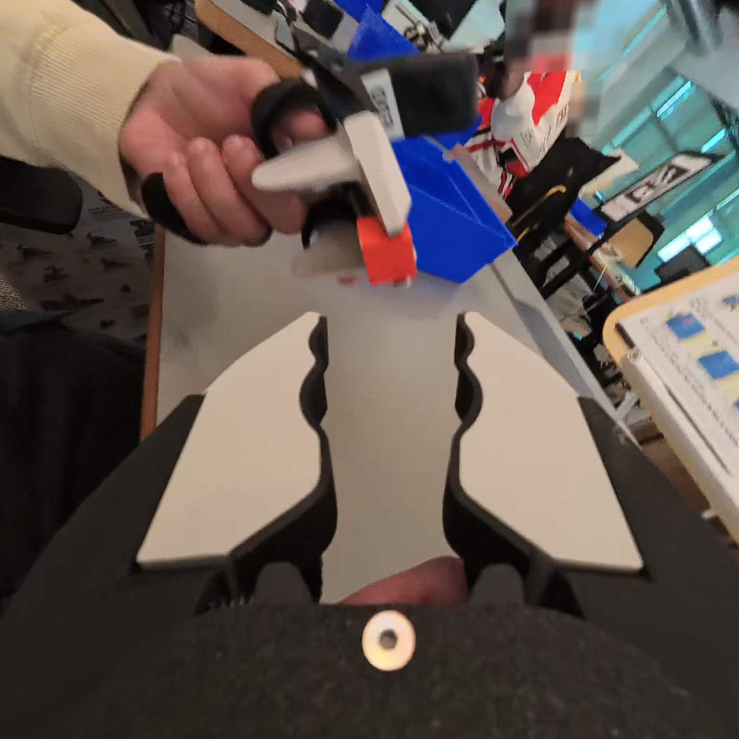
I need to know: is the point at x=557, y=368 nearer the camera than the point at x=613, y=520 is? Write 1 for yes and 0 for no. 0
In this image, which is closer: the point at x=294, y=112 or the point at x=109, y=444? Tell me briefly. Closer: the point at x=294, y=112
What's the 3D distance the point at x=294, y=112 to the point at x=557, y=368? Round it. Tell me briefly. I'd say 25 in.
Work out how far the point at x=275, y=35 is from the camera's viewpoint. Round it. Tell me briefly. Estimated at 26 in.
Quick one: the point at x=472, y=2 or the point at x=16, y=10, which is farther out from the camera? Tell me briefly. The point at x=472, y=2, I'd say.
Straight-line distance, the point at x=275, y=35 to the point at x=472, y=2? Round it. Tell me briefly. It's about 155 in.
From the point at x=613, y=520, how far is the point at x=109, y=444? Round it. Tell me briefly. About 15 in.
